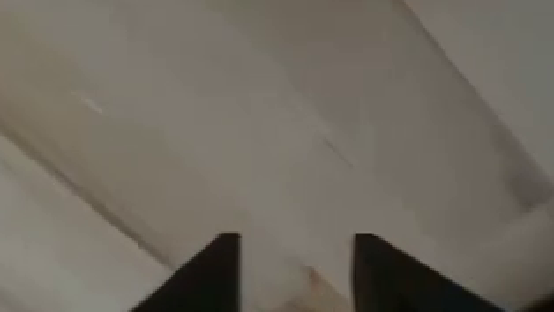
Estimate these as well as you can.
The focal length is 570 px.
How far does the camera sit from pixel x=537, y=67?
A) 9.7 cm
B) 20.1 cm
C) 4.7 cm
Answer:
B)
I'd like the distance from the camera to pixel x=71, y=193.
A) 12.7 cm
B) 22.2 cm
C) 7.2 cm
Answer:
B)
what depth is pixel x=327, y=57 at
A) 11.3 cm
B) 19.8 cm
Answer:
B)
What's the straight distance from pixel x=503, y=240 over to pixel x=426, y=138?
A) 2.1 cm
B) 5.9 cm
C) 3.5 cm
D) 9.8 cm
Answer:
B)
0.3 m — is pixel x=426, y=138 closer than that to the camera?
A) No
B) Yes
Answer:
B)
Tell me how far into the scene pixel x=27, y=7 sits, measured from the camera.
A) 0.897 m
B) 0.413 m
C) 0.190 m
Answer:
C)
